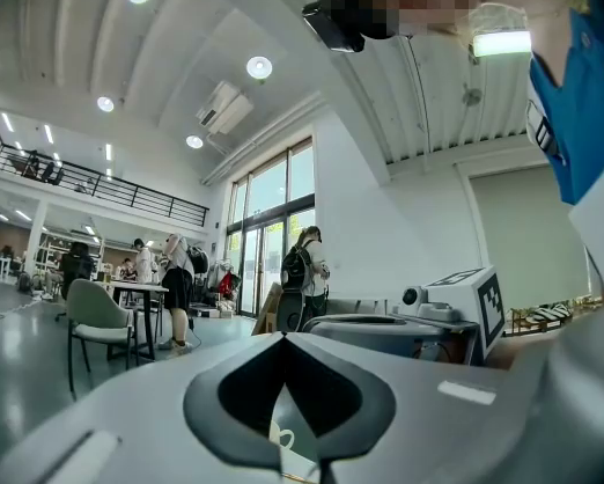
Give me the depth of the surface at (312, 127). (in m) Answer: approximately 3.682 m
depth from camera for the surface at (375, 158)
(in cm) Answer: approximately 200.8 cm
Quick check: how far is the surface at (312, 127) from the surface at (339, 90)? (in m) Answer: approximately 2.848 m
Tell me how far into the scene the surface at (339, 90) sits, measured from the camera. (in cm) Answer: approximately 119.9 cm
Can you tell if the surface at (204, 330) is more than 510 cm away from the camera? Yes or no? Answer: no
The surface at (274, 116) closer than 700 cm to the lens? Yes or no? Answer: yes
